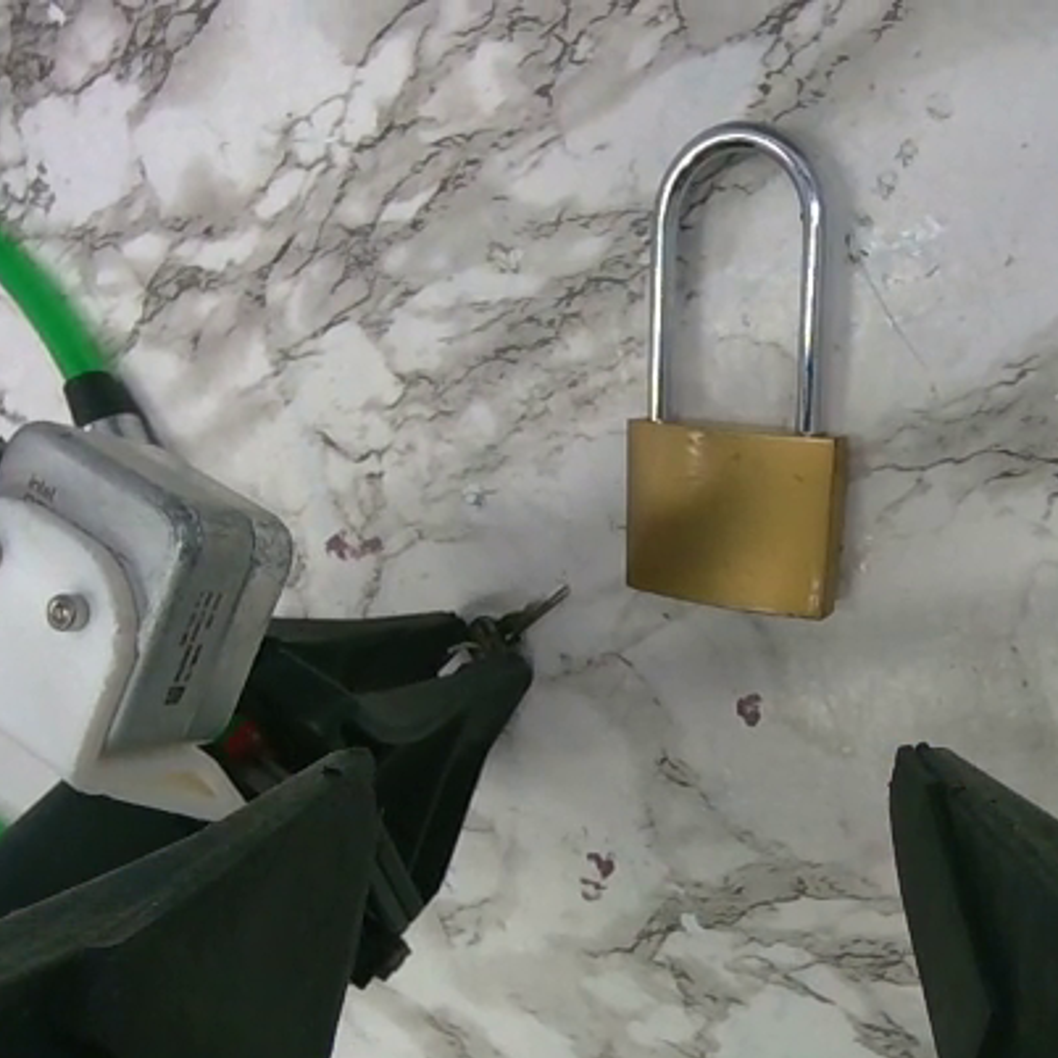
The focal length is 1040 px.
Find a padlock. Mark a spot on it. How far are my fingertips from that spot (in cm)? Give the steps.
Where the fingertips would meet: at (638, 774), depth ~ 14.9 cm
Padlock: at (732, 506), depth ~ 25.4 cm
Ahead = object depth - fingertip depth = 25.4 - 14.9 = 10.5 cm
Right of the fingertips ~ 1.9 cm
Down from the fingertips ~ -5.2 cm
Distance = sqrt(ahead**2 + right**2 + down**2) = sqrt(10.5**2 + 1.9**2 + (-5.2)**2) = 11.9 cm
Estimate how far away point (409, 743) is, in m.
0.241
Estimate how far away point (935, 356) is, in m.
0.239
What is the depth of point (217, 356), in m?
0.343
